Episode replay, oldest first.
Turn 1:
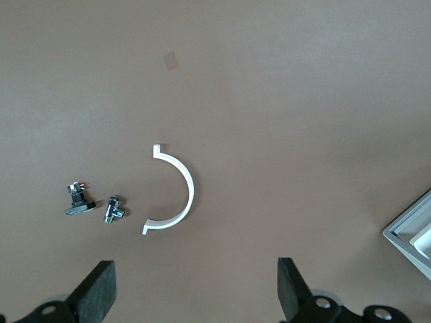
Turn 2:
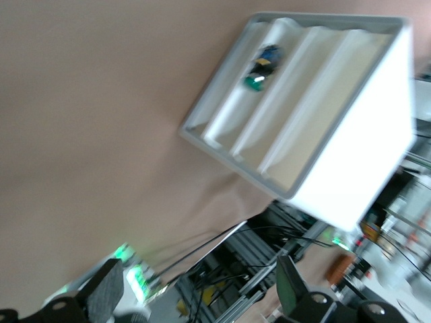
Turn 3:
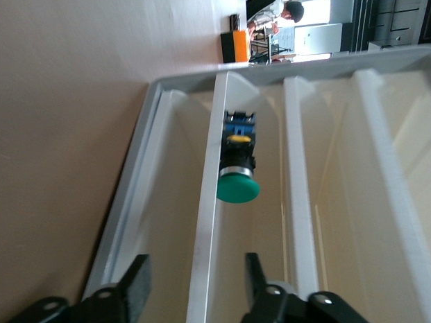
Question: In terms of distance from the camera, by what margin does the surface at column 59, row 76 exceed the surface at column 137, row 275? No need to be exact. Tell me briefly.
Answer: 42 millimetres more distance.

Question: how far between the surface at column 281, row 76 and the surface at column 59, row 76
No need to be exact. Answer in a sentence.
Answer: I'd say 200 millimetres.

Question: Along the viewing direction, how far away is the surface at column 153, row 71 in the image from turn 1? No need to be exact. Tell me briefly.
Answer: About 536 millimetres.

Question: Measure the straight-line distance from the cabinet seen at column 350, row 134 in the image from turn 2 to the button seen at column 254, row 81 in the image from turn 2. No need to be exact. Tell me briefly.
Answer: 178 millimetres or so.

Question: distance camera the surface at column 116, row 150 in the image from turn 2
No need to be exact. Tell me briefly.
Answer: About 475 millimetres from the camera.

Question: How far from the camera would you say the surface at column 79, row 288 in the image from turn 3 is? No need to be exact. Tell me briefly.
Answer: About 188 millimetres.

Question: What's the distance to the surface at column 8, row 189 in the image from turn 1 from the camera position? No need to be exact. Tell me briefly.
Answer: Close to 591 millimetres.

